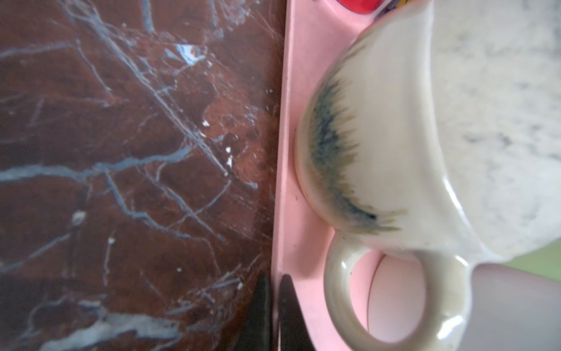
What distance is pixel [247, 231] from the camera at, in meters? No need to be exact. 0.10
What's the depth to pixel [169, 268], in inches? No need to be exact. 3
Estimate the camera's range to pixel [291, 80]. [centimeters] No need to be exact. 12
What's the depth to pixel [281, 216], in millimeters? 104
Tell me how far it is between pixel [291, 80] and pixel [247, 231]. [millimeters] 86
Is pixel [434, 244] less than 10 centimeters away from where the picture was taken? yes
